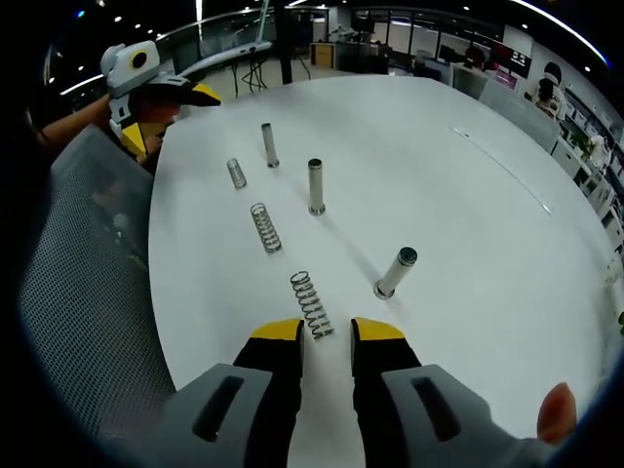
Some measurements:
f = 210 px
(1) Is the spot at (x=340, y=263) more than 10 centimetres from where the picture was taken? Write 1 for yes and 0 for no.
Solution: 1
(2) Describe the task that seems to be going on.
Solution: Picking up or sorting small metal parts.
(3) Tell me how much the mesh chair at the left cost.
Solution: Can't tell from the photo.
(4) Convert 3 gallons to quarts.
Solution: 12 quarts
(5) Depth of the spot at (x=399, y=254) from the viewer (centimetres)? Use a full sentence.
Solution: The camera sees the spot at (x=399, y=254) at a depth of 11 centimetres.
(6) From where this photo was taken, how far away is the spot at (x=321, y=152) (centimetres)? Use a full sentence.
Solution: Along the camera's viewing axis, the spot at (x=321, y=152) is 27 centimetres out.
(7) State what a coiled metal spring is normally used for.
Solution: Storing energy or absorbing shock.
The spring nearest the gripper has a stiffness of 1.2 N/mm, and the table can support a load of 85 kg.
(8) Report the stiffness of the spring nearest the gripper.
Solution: 1.2 N/mm
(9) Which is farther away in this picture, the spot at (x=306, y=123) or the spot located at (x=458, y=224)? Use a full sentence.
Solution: Depth comparison of the spot at (x=306, y=123) and the spot located at (x=458, y=224): the farther is the spot at (x=306, y=123).
